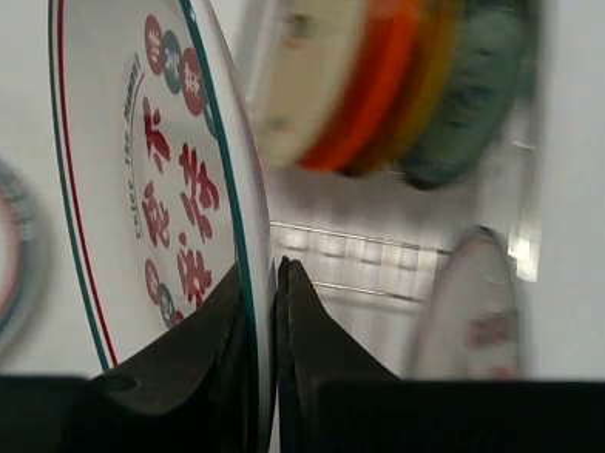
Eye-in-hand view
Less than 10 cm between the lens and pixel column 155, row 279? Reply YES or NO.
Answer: NO
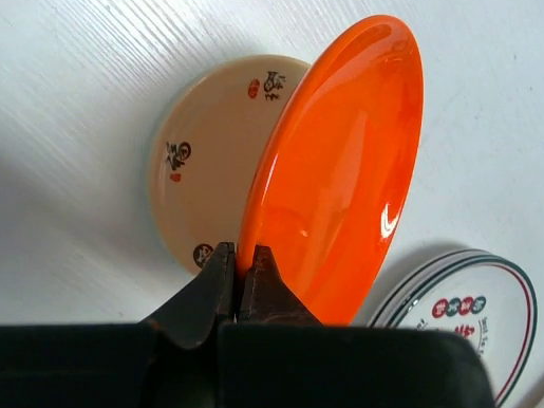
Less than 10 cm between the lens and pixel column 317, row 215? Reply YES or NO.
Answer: NO
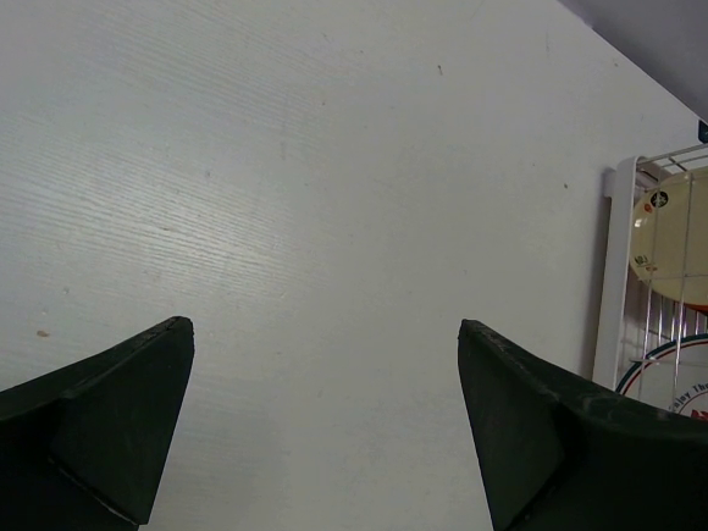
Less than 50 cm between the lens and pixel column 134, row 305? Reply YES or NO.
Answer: YES
